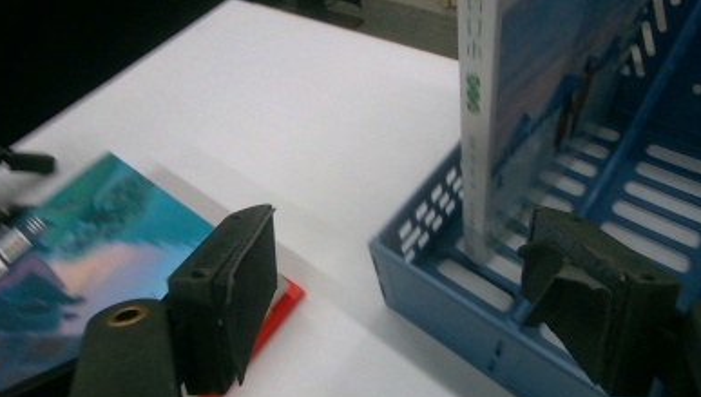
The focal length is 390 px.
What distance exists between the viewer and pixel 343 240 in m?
0.329

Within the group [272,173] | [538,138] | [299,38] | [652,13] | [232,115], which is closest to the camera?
[538,138]

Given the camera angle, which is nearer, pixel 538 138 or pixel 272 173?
pixel 538 138

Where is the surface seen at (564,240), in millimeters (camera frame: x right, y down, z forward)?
(47, 9, 84)

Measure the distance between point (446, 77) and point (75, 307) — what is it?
0.397 metres

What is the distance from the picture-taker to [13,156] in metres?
0.425

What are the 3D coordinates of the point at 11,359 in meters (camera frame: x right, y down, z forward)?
(-0.230, 0.110, 0.272)

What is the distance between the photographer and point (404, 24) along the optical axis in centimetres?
164.4

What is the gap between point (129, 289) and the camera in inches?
11.22

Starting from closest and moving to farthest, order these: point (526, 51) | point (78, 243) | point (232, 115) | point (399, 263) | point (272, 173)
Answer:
1. point (526, 51)
2. point (399, 263)
3. point (78, 243)
4. point (272, 173)
5. point (232, 115)

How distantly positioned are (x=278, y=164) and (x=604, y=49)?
11.23 inches

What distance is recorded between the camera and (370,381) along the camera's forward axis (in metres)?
0.259

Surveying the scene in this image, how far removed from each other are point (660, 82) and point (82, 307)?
0.403 meters

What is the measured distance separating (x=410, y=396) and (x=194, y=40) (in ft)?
1.797

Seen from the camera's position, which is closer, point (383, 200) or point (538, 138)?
point (538, 138)

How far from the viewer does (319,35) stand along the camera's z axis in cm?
52.3

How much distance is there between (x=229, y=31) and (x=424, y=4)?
139.6 cm

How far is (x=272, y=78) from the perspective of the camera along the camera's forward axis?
485mm

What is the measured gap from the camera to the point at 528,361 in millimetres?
185

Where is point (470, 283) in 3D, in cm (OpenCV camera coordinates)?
(8.8, 6.3, 28.5)

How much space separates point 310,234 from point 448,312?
0.157m

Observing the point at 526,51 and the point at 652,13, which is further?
the point at 652,13

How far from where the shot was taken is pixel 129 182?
352 millimetres
